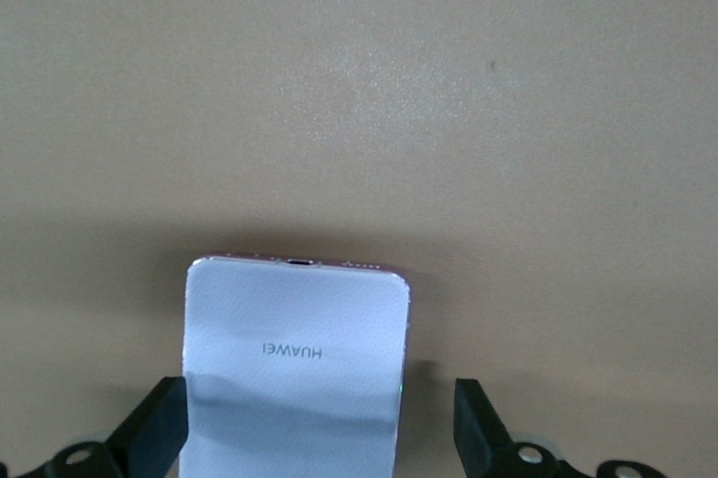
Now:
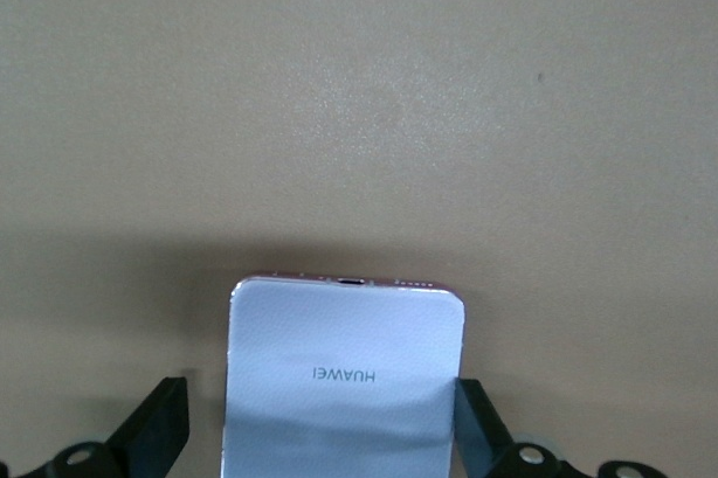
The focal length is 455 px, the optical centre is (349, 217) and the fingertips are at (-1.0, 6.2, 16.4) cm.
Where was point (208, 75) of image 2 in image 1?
[168, 63]
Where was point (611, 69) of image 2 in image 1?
[562, 58]
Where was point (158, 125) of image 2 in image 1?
[121, 111]
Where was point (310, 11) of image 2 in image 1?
[267, 0]
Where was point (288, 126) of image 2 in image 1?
[246, 113]
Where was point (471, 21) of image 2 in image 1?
[425, 10]
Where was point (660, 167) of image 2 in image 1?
[610, 154]
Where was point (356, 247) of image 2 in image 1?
[312, 229]
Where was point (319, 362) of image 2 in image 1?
[268, 338]
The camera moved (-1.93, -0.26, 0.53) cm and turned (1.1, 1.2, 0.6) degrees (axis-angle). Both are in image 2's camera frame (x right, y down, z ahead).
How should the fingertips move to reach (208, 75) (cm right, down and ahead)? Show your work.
Match in image 1: (168, 63)
Lens distortion: small
Corrected for the turn = (168, 63) rotated by (-1.1, -1.2, -0.6) degrees = (156, 73)
Parallax in x = 156 - 208 = -52 px
Pixels from centre = 156 - 349 = -193 px
Depth = (focal length × move right - pixels from centre × move ahead) / parallax = (455 × (-1.93) - (-193) × 0.53) / (-52) = (-878.15 - (-102.29)) / (-52) = -775.86 / (-52) = 14.9 cm
Right of the camera = (x - centre x) × depth / focal length = (208 - 349) × 14.9 / 455 = -4.6 cm
Down from the camera = (y - centre y) × depth / focal length = (75 - 217) × 14.9 / 455 = -4.7 cm
Offset = (right, down, depth) - fingertips = (-4.6, -4.7, 14.9) - (-1.0, 6.2, 16.4) = (-3.6, -10.9, -1.5) cm
Would the fingertips close on that exact spot? no
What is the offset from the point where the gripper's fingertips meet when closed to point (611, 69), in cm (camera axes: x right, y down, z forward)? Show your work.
Match in image 1: (562, 58)
Lens distortion: small
Corrected for the turn = (562, 58) rotated by (-1.1, -1.2, -0.6) degrees = (548, 67)
Parallax in x = 548 - 611 = -63 px
Pixels from centre = 548 - 349 = 199 px
Depth = (focal length × move right - pixels from centre × move ahead) / parallax = (455 × (-1.93) - 199 × 0.53) / (-63) = (-878.15 - 105.47) / (-63) = -983.62 / (-63) = 15.6 cm
Right of the camera ≈ 9.1 cm
Down from the camera ≈ -5.2 cm
Offset = (right, down, depth) - fingertips = (9.1, -5.2, 15.6) - (-1.0, 6.2, 16.4) = (10.1, -11.4, -0.8) cm
Would the fingertips close on that exact spot? no
